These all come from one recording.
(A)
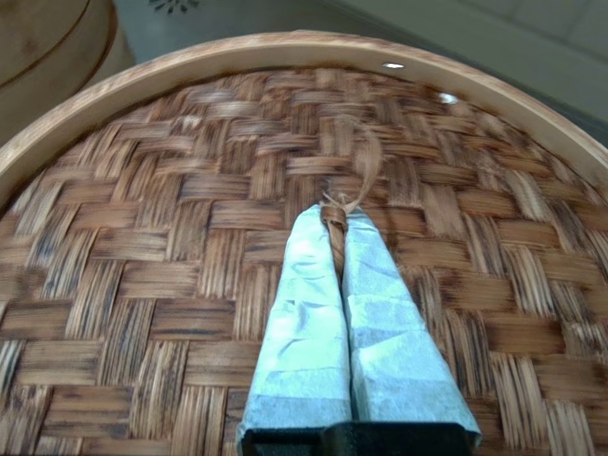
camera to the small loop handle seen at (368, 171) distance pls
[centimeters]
roughly 16.7 cm
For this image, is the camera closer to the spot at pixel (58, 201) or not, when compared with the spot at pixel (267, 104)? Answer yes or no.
yes
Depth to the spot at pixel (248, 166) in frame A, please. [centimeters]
roughly 16.9 cm
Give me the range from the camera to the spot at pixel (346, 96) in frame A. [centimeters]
roughly 20.0 cm
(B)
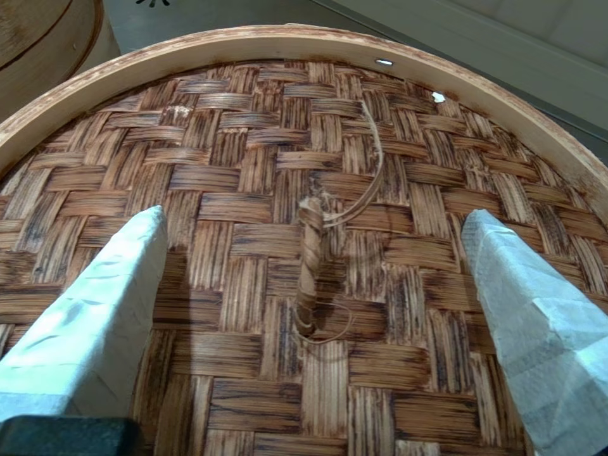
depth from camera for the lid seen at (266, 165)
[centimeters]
roughly 16.8 cm
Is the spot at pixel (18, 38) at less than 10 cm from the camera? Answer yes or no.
no
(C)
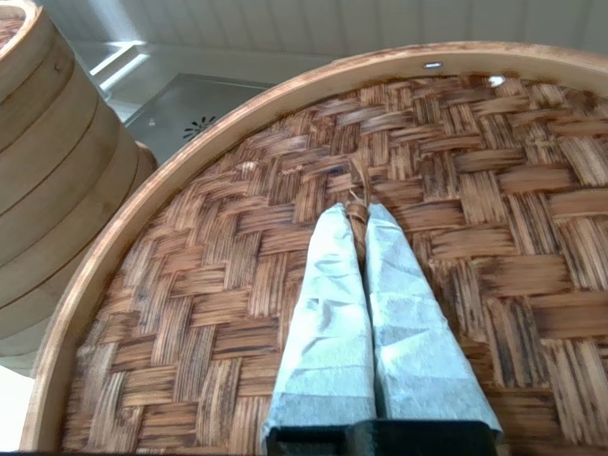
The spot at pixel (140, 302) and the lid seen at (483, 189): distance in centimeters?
roughly 15.3 cm
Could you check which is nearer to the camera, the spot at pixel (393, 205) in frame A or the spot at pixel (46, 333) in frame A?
the spot at pixel (46, 333) in frame A
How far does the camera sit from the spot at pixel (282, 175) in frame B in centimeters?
roughly 16.5 cm
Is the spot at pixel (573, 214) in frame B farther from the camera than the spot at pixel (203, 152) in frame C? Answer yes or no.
no
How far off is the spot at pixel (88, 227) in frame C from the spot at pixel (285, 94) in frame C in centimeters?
roughly 23.2 cm
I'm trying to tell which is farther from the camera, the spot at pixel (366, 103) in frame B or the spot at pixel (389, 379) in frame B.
the spot at pixel (366, 103) in frame B
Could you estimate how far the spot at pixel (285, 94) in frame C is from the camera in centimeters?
roughly 22.9 cm
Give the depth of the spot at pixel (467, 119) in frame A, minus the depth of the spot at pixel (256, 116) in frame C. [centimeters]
-3.6 cm
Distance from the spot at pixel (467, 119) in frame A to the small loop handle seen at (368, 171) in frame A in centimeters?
roughly 6.6 cm
